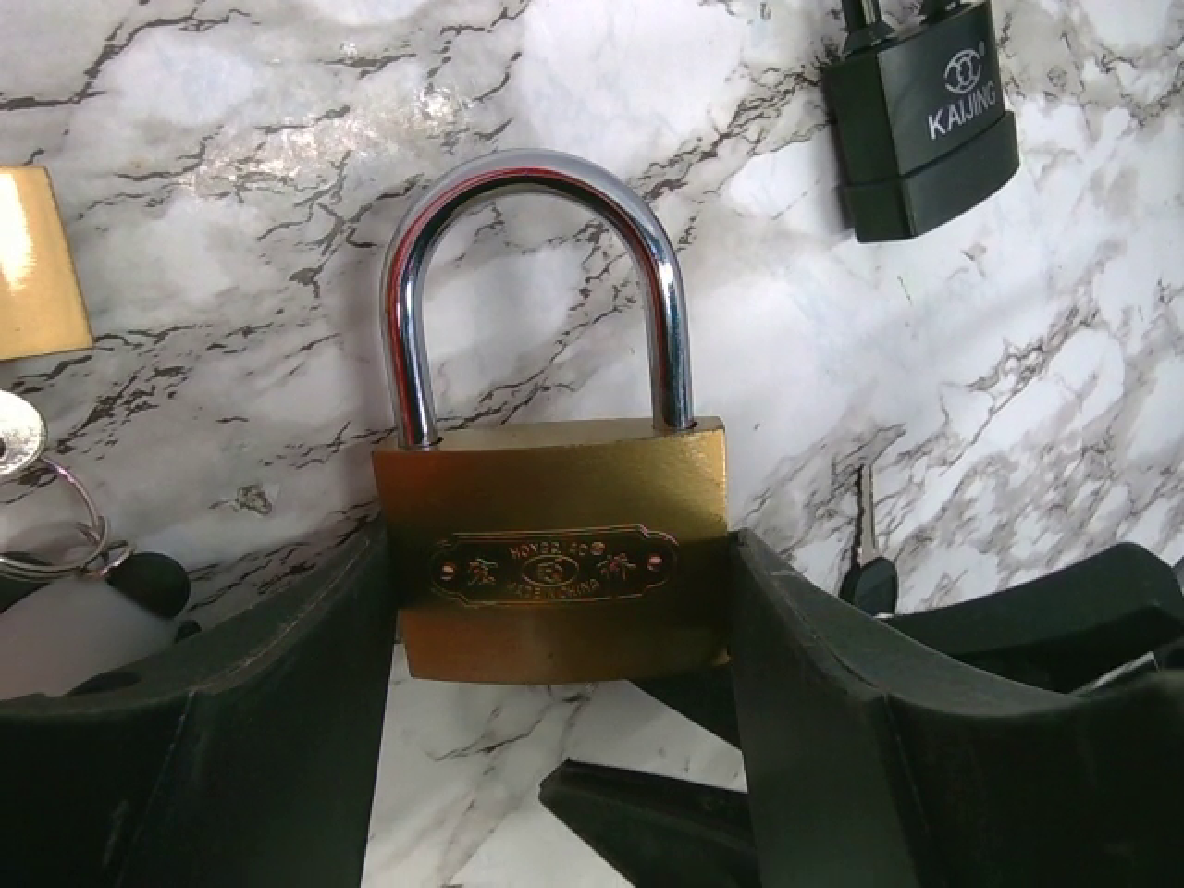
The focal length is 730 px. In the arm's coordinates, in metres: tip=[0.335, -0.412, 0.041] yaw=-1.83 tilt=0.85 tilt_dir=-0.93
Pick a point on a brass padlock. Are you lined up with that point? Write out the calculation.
Brass padlock: at (561, 546)
Going straight down, the gripper lands at: (566, 544)
Offset right in the image ≈ -0.007 m
Offset up in the image ≈ 0.004 m
Image right, in the arm's axes = (cos(yaw), sin(yaw)) = (cos(-1.83), sin(-1.83)) = (-0.256, -0.967)
Image up, in the arm's axes = (-sin(yaw), cos(yaw)) = (0.967, -0.256)
Move = offset right × image right + offset up × image up = -0.007 × (-0.256, -0.967) + 0.004 × (0.967, -0.256) = (0.006, 0.006) m
Goal = tip + move = (0.335, -0.412) + (0.006, 0.006) = (0.341, -0.406) m
Distance to move = √(0.006² + 0.006²) = 0.008 m
Lined up (within 0.02 m)? 0.008 < 0.02, so yes
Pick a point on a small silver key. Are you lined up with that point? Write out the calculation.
Small silver key: at (23, 426)
Going straight down, the gripper lands at: (566, 544)
Offset right in the image ≈ -0.085 m
Offset up in the image ≈ 0.032 m
Image right, in the arm's axes = (cos(yaw), sin(yaw)) = (cos(-1.83), sin(-1.83)) = (-0.256, -0.967)
Image up, in the arm's axes = (-sin(yaw), cos(yaw)) = (0.967, -0.256)
Move = offset right × image right + offset up × image up = -0.085 × (-0.256, -0.967) + 0.032 × (0.967, -0.256) = (0.053, 0.074) m
Goal = tip + move = (0.335, -0.412) + (0.053, 0.074) = (0.388, -0.338) m
Distance to move = √(0.053² + 0.074²) = 0.091 m
Lined up (within 0.02 m)? 0.091 ≥ 0.02, so no
